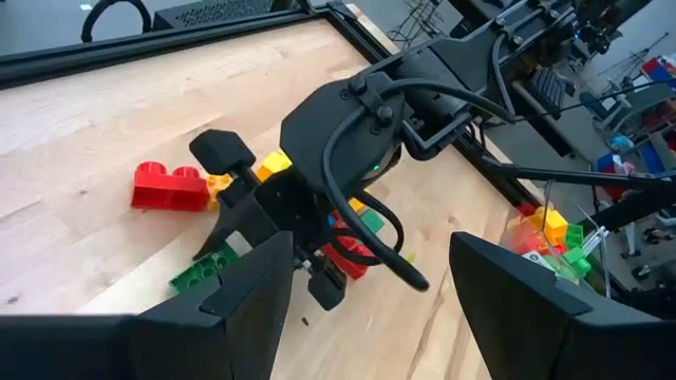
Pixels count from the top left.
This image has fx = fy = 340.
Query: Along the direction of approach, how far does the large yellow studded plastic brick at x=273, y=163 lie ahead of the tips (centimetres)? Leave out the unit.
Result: 29.5
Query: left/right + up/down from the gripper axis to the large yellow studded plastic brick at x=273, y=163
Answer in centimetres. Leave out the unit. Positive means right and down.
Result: [-9.1, 4.8]
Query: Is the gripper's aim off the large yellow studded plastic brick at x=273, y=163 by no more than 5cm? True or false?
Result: false
